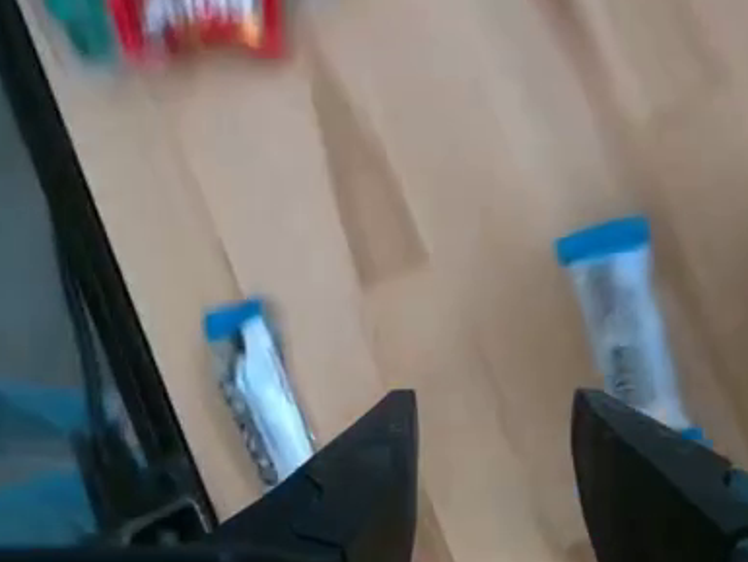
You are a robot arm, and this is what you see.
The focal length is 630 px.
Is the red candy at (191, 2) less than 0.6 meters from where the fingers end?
Yes

